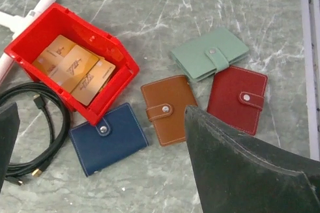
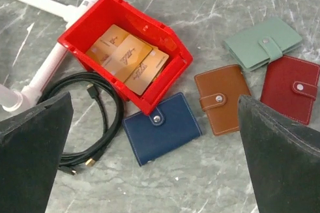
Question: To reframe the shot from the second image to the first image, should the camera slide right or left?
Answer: Right.

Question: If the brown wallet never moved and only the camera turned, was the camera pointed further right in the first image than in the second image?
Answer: Yes.

